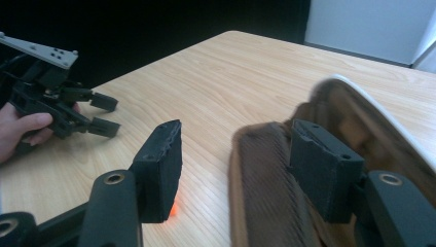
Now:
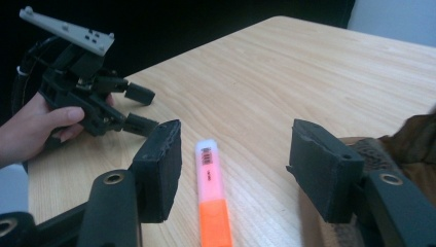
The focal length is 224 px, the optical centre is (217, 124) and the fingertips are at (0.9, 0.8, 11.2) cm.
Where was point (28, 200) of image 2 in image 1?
[1, 201]
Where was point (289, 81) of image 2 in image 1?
[233, 85]
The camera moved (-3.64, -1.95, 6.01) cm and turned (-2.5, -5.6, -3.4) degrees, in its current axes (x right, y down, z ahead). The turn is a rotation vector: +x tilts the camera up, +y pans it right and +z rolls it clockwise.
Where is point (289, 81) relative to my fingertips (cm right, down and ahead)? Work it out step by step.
Match in image 1: (233, 85)
Lens distortion: small
With the camera's turn undone = (233, 85) rotated by (2.5, 5.6, 3.4) degrees = (258, 76)
Parallax in x = 258 - 289 = -31 px
Pixels from centre = 258 - 217 = 41 px
Depth = (focal length × move right - pixels from centre × move ahead) / parallax = (224 × (-3.64) - 41 × 6.01) / (-31) = (-815.36 - 246.41) / (-31) = -1061.77 / (-31) = 34.3 cm
Right of the camera = (x - centre x) × depth / focal length = (289 - 217) × 34.3 / 224 = 11.0 cm
Down from the camera = (y - centre y) × depth / focal length = (81 - 124) × 34.3 / 224 = -6.6 cm
Offset = (right, down, depth) - fingertips = (11.0, -6.6, 34.3) - (0.9, 0.8, 11.2) = (10.1, -7.4, 23.1) cm
Between the fingers? no
